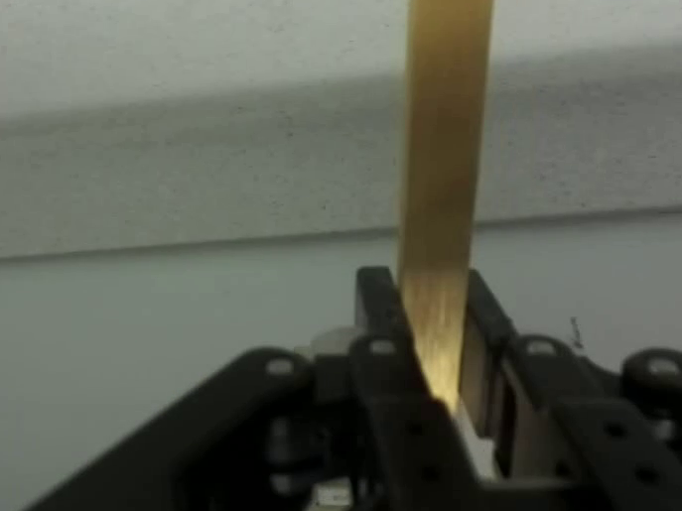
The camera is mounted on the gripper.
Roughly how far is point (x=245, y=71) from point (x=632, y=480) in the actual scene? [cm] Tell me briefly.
Close to 43.5 centimetres.
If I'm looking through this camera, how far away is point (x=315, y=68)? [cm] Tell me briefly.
48.8 centimetres from the camera.
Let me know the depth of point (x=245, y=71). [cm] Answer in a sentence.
It's about 48.7 centimetres away.
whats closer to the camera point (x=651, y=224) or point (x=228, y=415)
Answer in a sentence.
That's point (x=228, y=415).
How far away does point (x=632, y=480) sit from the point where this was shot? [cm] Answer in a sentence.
I'd say 9.2 centimetres.
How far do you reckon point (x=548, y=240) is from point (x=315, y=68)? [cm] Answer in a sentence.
That's roughly 20.3 centimetres.
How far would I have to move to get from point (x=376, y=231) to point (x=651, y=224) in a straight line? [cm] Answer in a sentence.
The distance is about 18.8 centimetres.
